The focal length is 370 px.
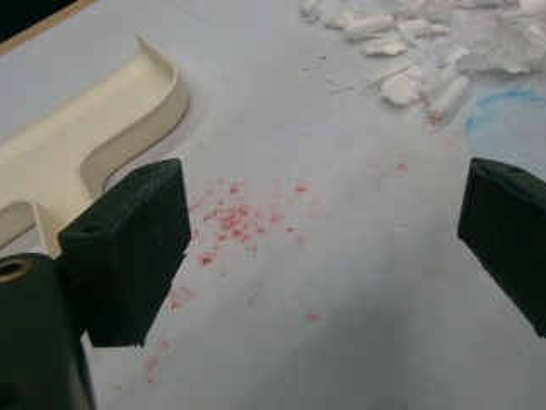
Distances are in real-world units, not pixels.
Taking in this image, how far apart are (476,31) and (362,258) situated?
0.481ft

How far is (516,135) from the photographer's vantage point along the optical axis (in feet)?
0.487

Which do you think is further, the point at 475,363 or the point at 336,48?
the point at 336,48

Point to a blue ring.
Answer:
[529,128]

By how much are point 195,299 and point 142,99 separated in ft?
0.491

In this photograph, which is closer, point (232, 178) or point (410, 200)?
point (410, 200)

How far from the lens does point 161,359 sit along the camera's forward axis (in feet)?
0.461

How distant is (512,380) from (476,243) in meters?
0.046

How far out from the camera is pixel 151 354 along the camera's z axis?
0.143m

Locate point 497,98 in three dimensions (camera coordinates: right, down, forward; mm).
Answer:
(104, -50, 162)

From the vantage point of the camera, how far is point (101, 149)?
0.196m

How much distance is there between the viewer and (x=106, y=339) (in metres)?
0.077

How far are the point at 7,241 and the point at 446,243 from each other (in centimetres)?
21.0

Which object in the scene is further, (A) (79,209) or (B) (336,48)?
(B) (336,48)

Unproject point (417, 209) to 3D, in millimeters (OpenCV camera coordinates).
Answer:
(58, 2, 144)

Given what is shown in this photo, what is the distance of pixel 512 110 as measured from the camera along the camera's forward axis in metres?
0.156

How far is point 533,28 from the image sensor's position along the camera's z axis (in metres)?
0.160

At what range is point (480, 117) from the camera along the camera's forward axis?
16.0 cm
